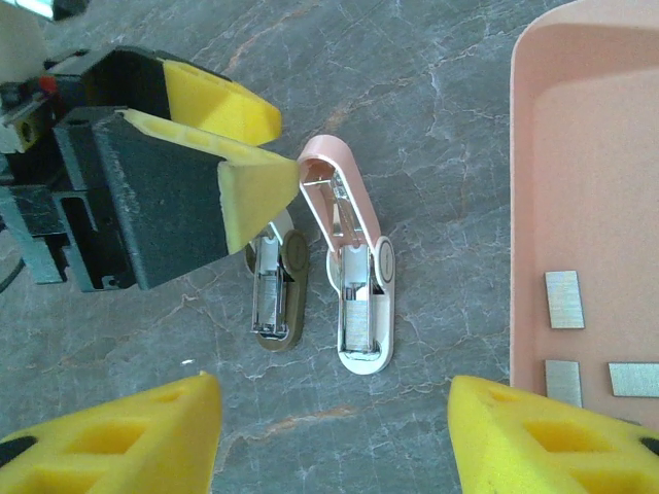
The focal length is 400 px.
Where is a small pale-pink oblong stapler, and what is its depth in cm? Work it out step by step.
Position in the image: (360, 254)
Endpoints: (327, 134), (381, 368)
Apparent size = sqrt((381 - 327)^2 + (368 - 134)^2) = 240 px
True size: about 10.9 cm
Depth = focal length * true size / apparent size = 400 * 10.9 / 240 = 18.2 cm
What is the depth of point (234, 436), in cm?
22.4
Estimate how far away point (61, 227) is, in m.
0.136
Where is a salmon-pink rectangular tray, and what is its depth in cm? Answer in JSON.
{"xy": [584, 81], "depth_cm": 18.7}
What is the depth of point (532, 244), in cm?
17.8
